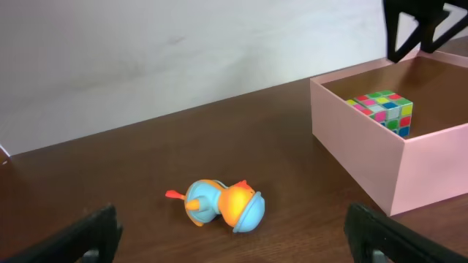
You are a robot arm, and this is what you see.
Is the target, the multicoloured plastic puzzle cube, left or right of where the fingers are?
right
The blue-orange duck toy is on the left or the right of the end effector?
left
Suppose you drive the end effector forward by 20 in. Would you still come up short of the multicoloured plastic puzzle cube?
no
